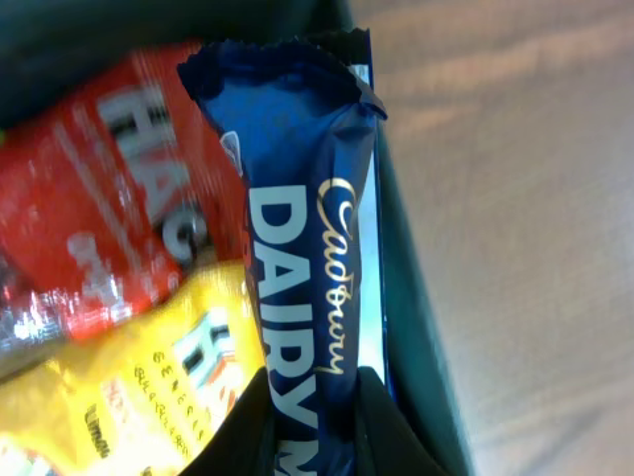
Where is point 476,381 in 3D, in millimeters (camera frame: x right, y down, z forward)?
(82, 74, 222)

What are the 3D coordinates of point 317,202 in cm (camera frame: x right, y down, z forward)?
(0.0, -0.6, 7.1)

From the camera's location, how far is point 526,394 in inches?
9.01

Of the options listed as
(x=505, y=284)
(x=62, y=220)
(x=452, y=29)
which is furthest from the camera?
(x=505, y=284)

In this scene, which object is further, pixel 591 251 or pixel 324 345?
pixel 591 251

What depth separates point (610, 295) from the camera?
0.228 meters

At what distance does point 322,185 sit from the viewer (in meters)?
0.071

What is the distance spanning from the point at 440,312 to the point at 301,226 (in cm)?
15.8

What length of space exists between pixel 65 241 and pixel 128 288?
21 mm

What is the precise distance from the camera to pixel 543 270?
0.714ft

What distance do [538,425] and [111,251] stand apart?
23.4 centimetres

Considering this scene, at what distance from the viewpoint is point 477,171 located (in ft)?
0.663

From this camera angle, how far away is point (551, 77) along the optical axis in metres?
0.201

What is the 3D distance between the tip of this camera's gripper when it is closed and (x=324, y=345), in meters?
0.026

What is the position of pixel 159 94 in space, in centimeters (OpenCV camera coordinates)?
(-4.5, -4.1, 12.1)

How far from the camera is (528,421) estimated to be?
23.2cm

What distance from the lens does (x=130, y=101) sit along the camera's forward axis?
0.384 feet

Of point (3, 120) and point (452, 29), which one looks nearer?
point (3, 120)

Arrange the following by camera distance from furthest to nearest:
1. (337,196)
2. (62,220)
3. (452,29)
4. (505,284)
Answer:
1. (505,284)
2. (452,29)
3. (62,220)
4. (337,196)

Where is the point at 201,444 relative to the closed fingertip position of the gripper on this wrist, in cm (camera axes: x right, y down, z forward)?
(-3.4, 3.1, 3.8)

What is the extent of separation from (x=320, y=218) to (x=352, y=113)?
18mm

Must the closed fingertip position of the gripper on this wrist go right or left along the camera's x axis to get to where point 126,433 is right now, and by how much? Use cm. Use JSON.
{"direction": "left", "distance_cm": 5.4}

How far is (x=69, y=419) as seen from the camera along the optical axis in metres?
0.118

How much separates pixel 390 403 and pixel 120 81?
106 mm

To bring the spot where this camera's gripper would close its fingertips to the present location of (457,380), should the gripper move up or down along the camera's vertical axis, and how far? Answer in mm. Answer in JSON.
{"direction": "down", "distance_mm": 39}

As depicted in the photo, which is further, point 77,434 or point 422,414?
point 422,414

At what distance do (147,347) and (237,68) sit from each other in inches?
3.50
